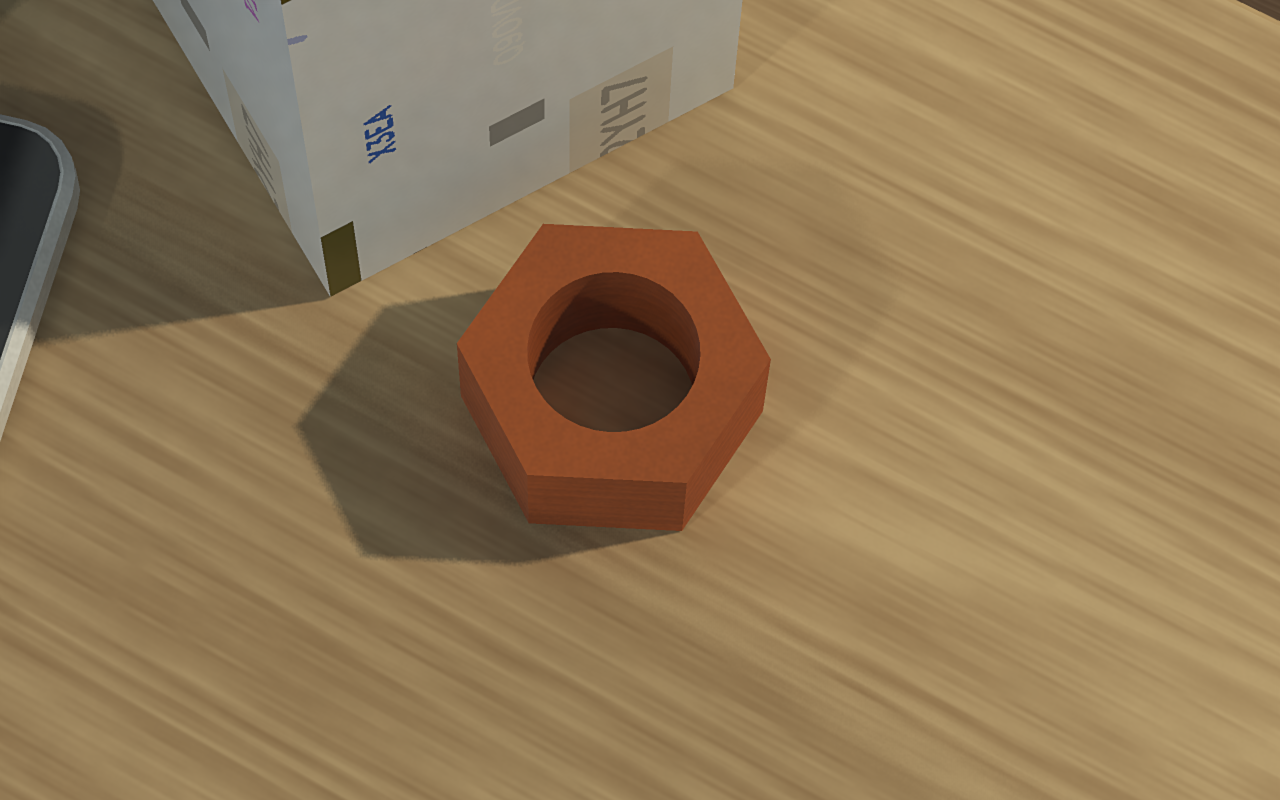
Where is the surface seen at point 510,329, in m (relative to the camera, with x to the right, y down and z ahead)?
(-0.018, -0.010, 0.460)

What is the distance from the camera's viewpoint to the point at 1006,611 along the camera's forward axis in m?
0.468

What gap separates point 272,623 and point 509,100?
0.268 feet

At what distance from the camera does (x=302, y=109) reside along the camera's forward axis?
42.7 centimetres

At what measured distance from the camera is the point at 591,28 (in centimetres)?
45.3

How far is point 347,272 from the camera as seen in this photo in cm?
47.9

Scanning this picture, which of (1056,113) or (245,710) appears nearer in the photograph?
(245,710)

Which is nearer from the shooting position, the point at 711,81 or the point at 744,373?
the point at 744,373

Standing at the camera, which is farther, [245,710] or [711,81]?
[711,81]

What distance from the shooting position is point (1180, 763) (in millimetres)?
460

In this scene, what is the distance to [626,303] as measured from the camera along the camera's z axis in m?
0.474

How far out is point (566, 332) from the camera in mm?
479

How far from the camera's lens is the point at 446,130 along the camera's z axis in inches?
17.93

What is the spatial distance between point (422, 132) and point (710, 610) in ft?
0.262

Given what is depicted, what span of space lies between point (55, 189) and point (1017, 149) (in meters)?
0.145

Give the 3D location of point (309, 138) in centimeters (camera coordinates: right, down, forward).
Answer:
(-4.4, -3.5, 43.5)

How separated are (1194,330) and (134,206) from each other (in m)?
0.160

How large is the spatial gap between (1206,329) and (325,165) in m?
0.135

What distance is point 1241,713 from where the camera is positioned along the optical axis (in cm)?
46.3

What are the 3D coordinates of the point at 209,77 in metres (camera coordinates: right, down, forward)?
(-0.064, -0.048, 0.486)
